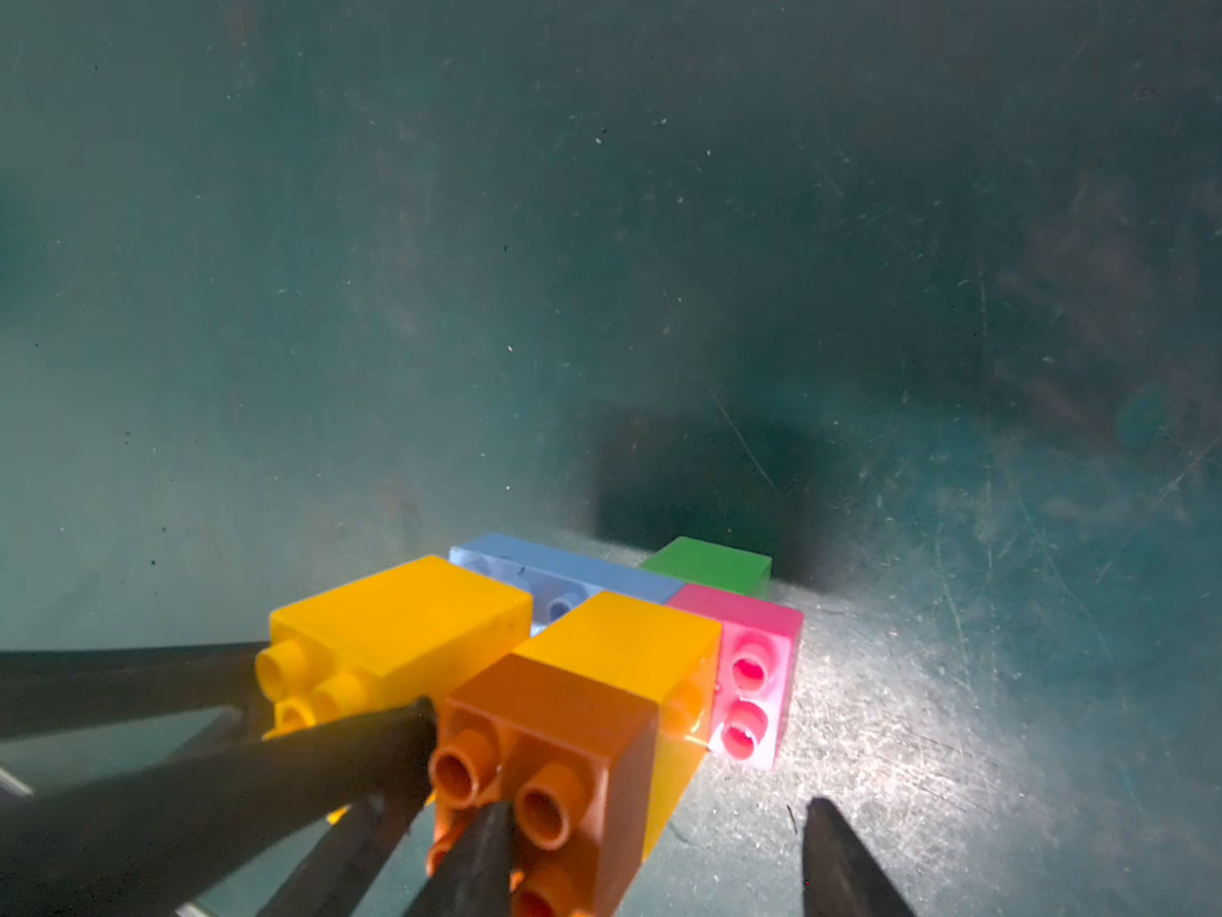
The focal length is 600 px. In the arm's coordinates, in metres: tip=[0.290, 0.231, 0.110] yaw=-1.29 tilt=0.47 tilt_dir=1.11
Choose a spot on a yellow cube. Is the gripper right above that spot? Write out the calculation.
Yellow cube: pixel (374, 646)
Going straight down, the gripper lands at: (642, 842)
Gap right in the image ≈ -0.046 m
Gap up in the image ≈ 0.026 m
Image right, in the arm's axes = (cos(yaw), sin(yaw)) = (cos(-1.29), sin(-1.29)) = (0.277, -0.961)
Image up, in the arm's axes = (-sin(yaw), cos(yaw)) = (0.961, 0.277)
Move = gap right × image right + gap up × image up = -0.046 × (0.277, -0.961) + 0.026 × (0.961, 0.277) = (0.012, 0.051) m
Goal = tip + move = (0.290, 0.231) + (0.012, 0.051) = (0.302, 0.282) m
Length of the move = √(0.012² + 0.051²) = 0.052 m
Lined up (within 0.02 m)? 0.052 ≥ 0.02, so no
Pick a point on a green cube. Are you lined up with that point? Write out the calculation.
Green cube: pixel (692, 560)
Going straight down, the gripper lands at: (642, 842)
Gap right in the image ≈ -0.015 m, ignoring height (the point only appears right of the landing spot because of the viewpoint)
Gap up in the image ≈ 0.023 m
Image right, in the arm's axes = (cos(yaw), sin(yaw)) = (cos(-1.29), sin(-1.29)) = (0.277, -0.961)
Image up, in the arm's axes = (-sin(yaw), cos(yaw)) = (0.961, 0.277)
Move = gap right × image right + gap up × image up = -0.015 × (0.277, -0.961) + 0.023 × (0.961, 0.277) = (0.018, 0.021) m
Goal = tip + move = (0.290, 0.231) + (0.018, 0.021) = (0.308, 0.252) m
Length of the move = √(0.018² + 0.021²) = 0.028 m
Lined up (within 0.02 m)? 0.028 ≥ 0.02, so no
